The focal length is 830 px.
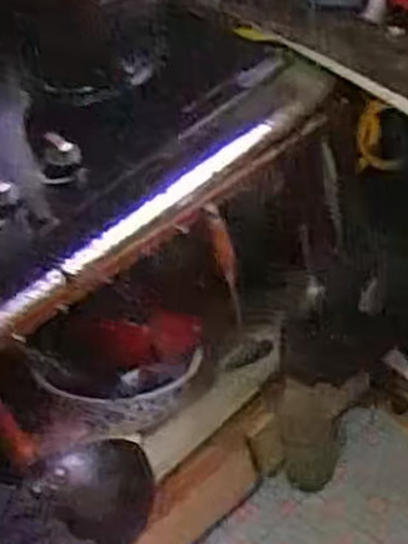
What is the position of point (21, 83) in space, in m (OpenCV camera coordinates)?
(-0.223, -0.232, 1.125)

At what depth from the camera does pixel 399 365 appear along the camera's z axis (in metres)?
1.541

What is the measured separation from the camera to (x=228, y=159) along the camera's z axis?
1.169 metres

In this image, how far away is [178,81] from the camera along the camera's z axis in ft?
3.647

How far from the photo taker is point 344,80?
119.1 cm

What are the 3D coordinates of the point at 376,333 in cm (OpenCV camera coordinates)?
(32.4, 11.5, 153.9)

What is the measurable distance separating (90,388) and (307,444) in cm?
43.0

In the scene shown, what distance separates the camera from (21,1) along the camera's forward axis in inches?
41.23

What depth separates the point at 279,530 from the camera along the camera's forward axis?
1555 mm

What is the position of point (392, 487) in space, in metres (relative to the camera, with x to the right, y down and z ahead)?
(0.366, 0.420, 1.553)

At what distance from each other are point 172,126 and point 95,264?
20.4 cm

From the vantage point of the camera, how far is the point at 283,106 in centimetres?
116.8

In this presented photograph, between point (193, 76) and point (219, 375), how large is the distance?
0.549 m

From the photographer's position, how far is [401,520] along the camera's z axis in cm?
151.6

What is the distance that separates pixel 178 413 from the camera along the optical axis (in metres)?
1.460
